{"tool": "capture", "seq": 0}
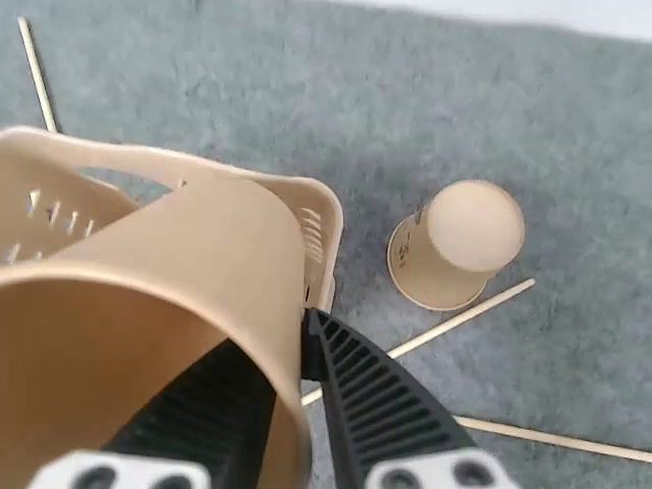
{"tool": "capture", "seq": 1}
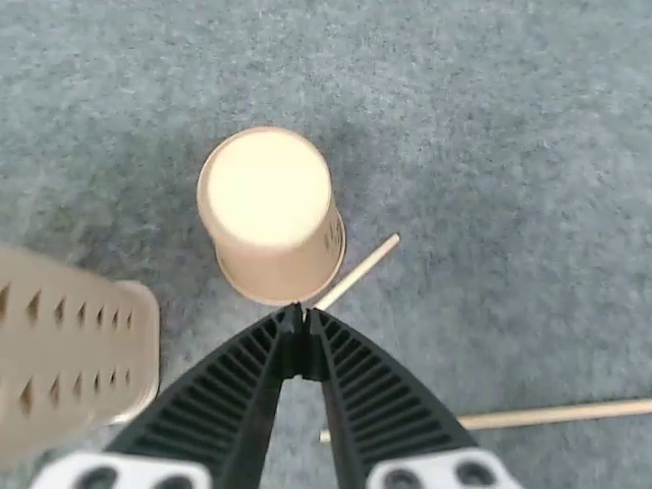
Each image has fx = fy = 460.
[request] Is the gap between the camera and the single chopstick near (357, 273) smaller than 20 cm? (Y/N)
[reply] N
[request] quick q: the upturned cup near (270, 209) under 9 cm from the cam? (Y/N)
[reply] N
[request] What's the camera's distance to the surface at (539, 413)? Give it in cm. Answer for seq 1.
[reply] About 25.0 cm
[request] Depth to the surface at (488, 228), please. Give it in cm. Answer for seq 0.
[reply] About 25.0 cm
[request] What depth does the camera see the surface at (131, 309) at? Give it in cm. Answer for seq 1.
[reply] About 22.7 cm
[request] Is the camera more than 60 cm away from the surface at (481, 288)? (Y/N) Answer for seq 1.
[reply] N
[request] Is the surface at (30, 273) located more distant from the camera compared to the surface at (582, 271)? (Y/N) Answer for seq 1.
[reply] N
